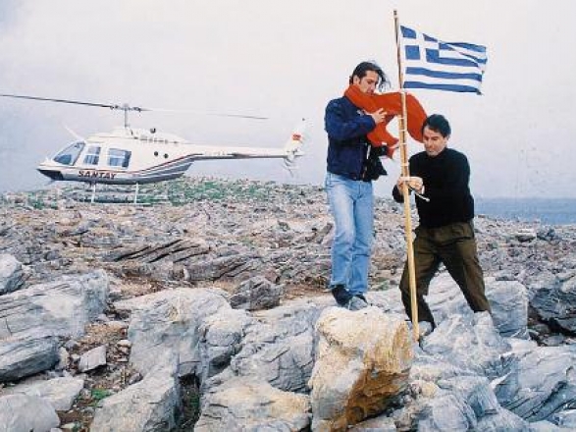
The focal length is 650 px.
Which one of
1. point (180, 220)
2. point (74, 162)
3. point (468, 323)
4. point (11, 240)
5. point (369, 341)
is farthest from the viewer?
point (74, 162)

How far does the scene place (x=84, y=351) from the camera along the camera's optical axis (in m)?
6.98

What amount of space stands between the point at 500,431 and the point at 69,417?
358cm

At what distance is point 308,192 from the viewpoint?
1398 inches

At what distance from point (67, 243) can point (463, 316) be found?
34.0ft

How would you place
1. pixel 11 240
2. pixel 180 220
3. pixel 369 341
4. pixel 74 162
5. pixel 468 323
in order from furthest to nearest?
pixel 74 162 → pixel 180 220 → pixel 11 240 → pixel 468 323 → pixel 369 341

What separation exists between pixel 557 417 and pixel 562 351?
100cm

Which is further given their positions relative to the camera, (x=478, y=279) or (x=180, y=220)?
(x=180, y=220)

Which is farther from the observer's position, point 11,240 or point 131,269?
point 11,240

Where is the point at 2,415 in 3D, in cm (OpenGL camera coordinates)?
(-219, -153, -496)

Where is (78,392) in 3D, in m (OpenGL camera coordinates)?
(-1.95, -1.64, -6.02)

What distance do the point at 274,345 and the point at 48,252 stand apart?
7.73m

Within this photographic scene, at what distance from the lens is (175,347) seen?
6.80 m

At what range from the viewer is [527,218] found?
32309 mm

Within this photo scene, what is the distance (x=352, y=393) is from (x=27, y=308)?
4.60 meters

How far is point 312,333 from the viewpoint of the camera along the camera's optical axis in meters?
5.86

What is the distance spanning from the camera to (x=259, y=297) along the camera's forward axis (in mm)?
8554

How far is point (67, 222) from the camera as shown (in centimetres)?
1822

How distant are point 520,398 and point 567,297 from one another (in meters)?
3.13

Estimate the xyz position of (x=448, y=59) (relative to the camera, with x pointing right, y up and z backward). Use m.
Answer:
(1.67, 1.62, -6.71)

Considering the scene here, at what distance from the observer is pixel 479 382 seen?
15.6 ft

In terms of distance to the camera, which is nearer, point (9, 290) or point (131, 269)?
point (9, 290)

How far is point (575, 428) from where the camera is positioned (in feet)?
14.8
